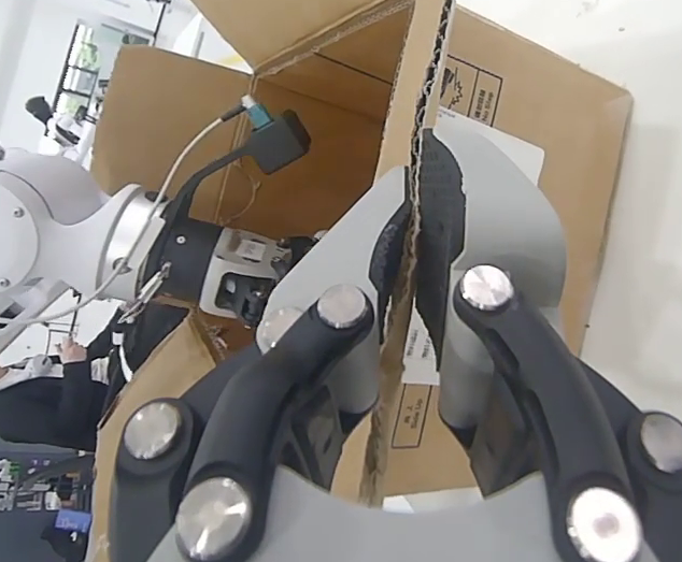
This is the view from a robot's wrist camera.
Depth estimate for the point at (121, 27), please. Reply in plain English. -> Depth: 626.8 centimetres.
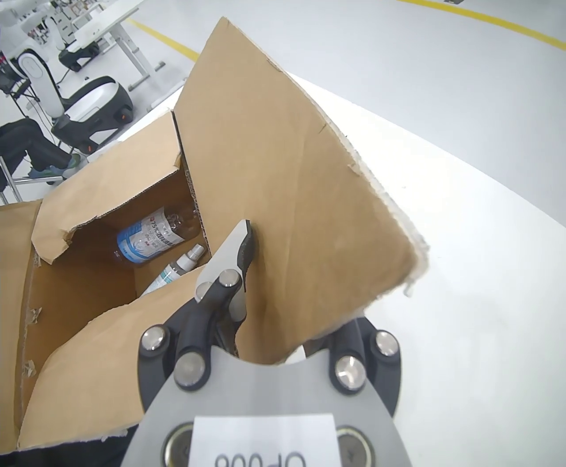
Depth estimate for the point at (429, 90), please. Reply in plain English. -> Depth: 108.5 centimetres.
